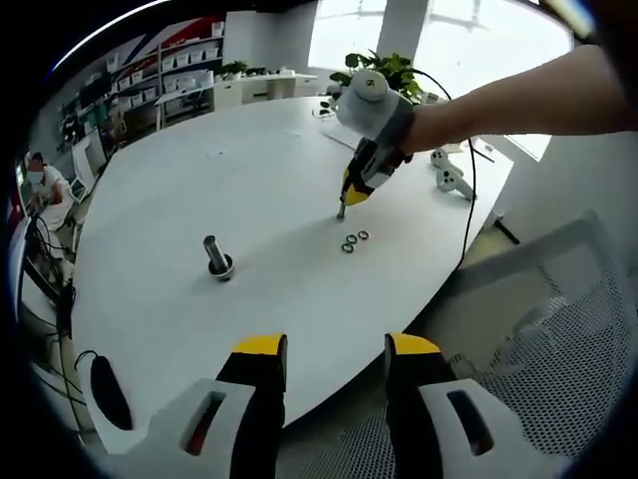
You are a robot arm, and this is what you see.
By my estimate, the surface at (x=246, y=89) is 3.519 metres from the camera.
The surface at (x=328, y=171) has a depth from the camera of 0.478 metres.
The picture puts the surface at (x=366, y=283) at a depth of 0.292 metres.
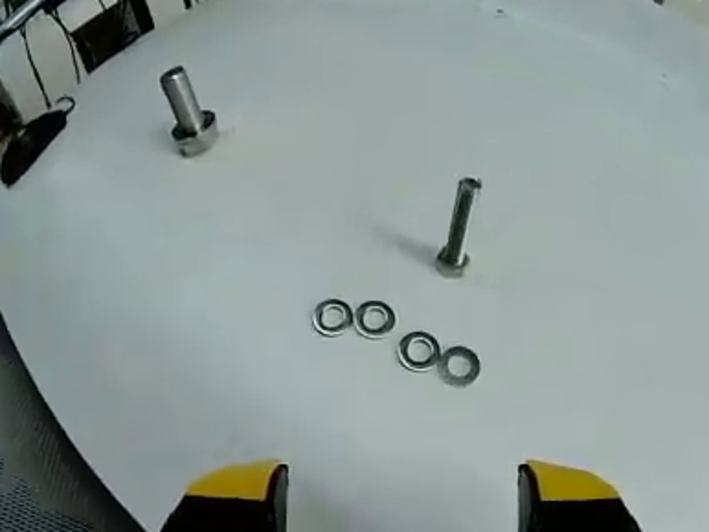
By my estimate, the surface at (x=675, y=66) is 0.340 metres from the camera.
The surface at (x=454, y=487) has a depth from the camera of 0.138 metres.
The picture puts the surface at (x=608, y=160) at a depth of 0.233 metres.
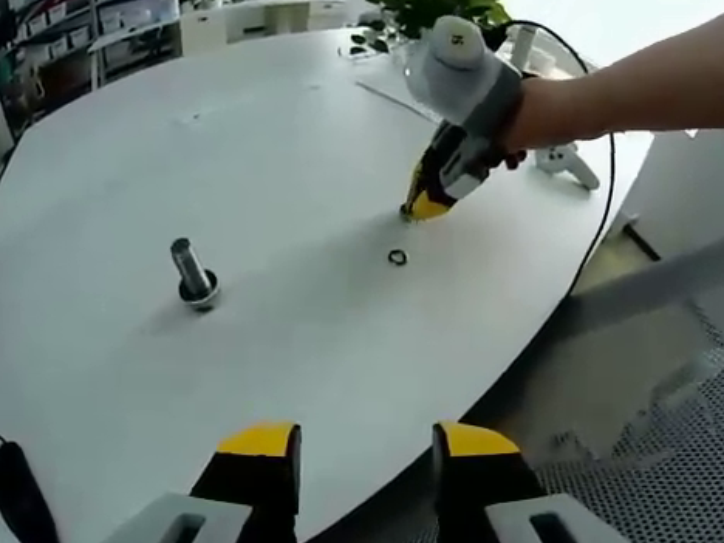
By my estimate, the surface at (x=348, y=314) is 0.277 metres from the camera.
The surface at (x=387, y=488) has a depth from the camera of 0.193 metres.
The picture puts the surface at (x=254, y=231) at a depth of 0.325 metres.
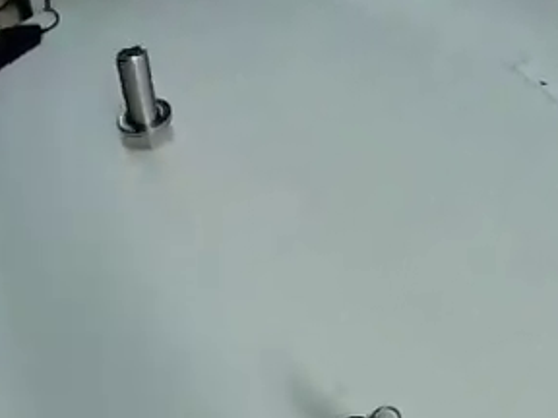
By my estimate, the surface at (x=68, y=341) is 0.181 metres from the camera.
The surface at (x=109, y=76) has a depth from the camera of 0.332 metres.
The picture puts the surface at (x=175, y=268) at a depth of 0.210 metres.
